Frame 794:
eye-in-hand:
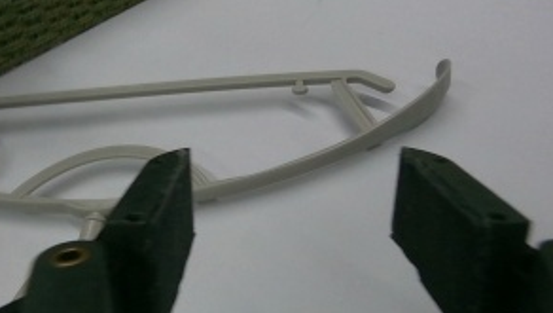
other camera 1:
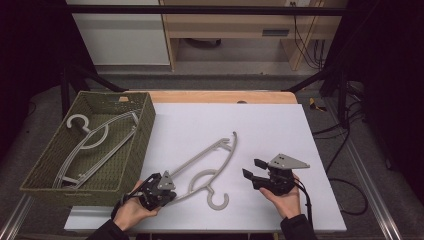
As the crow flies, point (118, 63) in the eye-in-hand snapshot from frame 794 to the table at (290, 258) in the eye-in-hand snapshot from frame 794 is 0.241m.
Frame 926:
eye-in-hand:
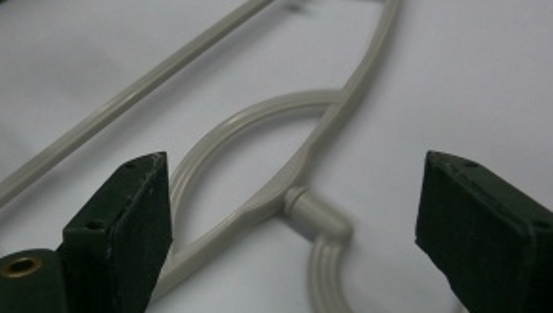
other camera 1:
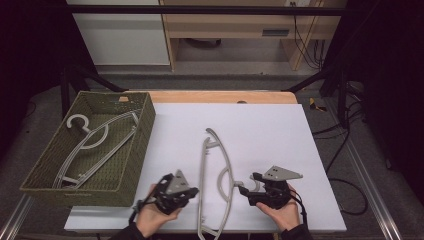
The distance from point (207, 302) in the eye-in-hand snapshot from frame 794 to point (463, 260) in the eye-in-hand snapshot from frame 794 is 0.139m.
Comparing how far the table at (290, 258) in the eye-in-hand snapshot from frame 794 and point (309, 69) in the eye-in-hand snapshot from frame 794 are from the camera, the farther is point (309, 69) in the eye-in-hand snapshot from frame 794.
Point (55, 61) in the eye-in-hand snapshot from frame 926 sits 0.264m from the camera.
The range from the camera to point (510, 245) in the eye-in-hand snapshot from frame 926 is 0.073m.
